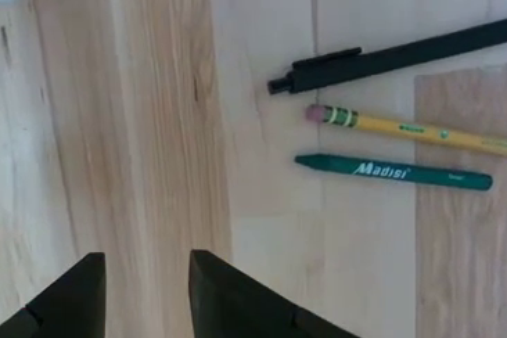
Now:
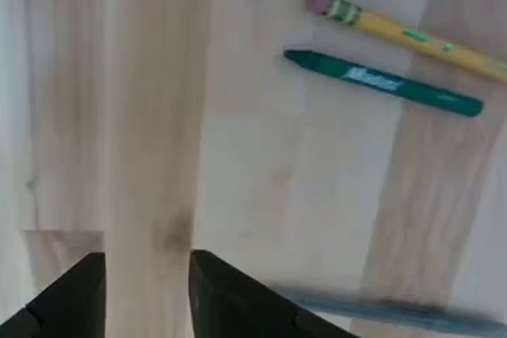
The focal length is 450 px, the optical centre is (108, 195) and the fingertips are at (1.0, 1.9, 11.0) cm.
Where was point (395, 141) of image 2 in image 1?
[417, 223]
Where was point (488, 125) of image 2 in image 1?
[502, 196]
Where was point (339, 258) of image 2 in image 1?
[390, 332]
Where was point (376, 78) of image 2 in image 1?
[384, 169]
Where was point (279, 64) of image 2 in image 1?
[292, 169]
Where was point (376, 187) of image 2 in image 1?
[408, 266]
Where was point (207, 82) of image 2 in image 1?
[229, 193]
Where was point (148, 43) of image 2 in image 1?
[171, 167]
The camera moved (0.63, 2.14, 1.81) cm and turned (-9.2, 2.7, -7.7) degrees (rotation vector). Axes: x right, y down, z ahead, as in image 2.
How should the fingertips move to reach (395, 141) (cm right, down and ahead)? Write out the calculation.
Match in image 1: (417, 223)
Lens distortion: small
Corrected for the turn = (417, 223) rotated by (9.2, -2.7, 7.7) degrees = (384, 190)
Disparity in y = 190 − 141 = 49 px
Pixels from centre = 190 − 195 = -5 px
Depth = (focal length × move down − pixels from centre × move ahead) / disparity = (450 × 2.14 − (-5) × 1.81) / 49 = (963 − (-9.05)) / 49 = 972.05 / 49 = 19.8 cm
Right of the camera ≈ 12.8 cm
Down from the camera ≈ -2.4 cm
Offset = (right, down, depth) − fingertips = (12.8, -2.4, 19.8) − (1.0, 1.9, 11.0) = (11.8, -4.3, 8.8) cm
Between the fingers? no
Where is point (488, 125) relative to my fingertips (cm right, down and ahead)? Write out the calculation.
Match in image 1: (502, 196)
Lens distortion: small
Corrected for the turn = (502, 196) rotated by (9.2, -2.7, 7.7) degrees = (468, 175)
Disparity in y = 175 − 125 = 50 px
Pixels from centre = 175 − 195 = -20 px
Depth = (focal length × move down − pixels from centre × move ahead) / disparity = (450 × 2.14 − (-20) × 1.81) / 50 = (963 − (-36.2)) / 50 = 999.2 / 50 = 20.0 cm
Right of the camera ≈ 17.1 cm
Down from the camera ≈ -3.2 cm
Offset = (right, down, depth) − fingertips = (17.1, -3.2, 20.0) − (1.0, 1.9, 11.0) = (16.1, -5.1, 9.0) cm
Between the fingers? no
